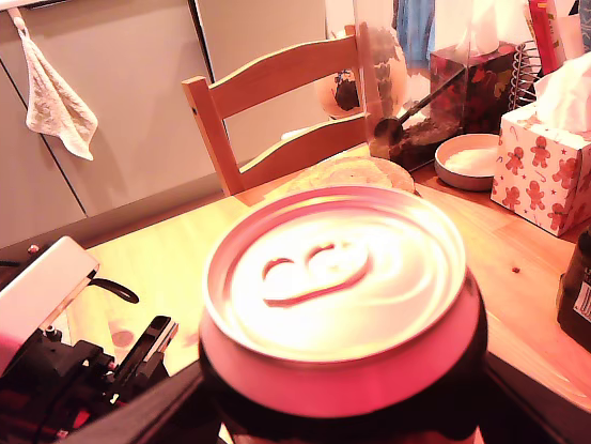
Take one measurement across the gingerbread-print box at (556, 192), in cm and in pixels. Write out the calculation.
True span ≈ 12.3 cm
Endpoints: (551, 232), (565, 131)
Span in the image = √((565 − 551)² + (232 − 131)²) = 102 px
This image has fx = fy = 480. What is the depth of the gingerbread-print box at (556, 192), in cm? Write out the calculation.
Depth = focal length × true span ÷ span in the image = 480 × 12.3 ÷ 102 = 57.9 cm
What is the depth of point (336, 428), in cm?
8.5
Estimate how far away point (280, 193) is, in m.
0.75
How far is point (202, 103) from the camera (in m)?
0.69
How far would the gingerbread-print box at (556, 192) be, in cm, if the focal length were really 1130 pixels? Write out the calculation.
Depth = focal length × true span ÷ span in the image = 1130 × 12.3 ÷ 102 = 136.3 cm
